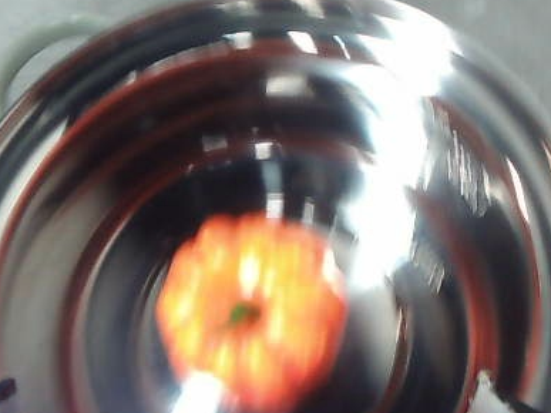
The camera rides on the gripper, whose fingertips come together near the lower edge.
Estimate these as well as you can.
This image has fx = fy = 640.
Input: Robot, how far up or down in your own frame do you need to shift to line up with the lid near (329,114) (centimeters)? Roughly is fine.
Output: 4 centimeters up.
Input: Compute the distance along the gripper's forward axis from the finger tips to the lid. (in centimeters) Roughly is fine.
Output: 17 centimeters.
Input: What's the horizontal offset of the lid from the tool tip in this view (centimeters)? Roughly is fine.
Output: 4 centimeters to the right.
